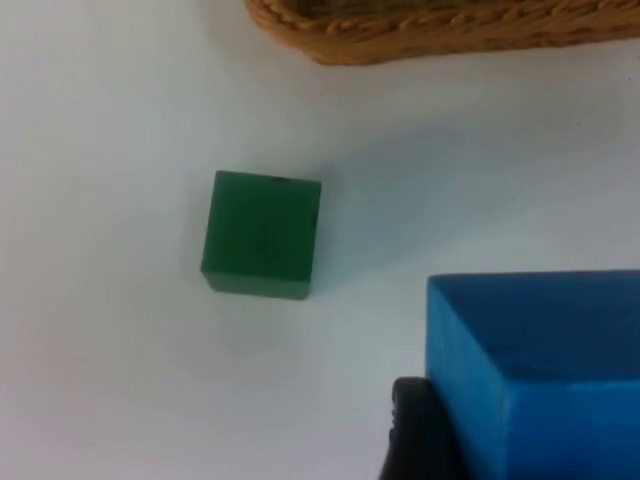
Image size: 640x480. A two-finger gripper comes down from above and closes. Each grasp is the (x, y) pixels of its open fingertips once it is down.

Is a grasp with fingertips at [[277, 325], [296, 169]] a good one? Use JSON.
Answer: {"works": true}

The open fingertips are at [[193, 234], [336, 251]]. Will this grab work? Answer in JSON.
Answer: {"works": true}

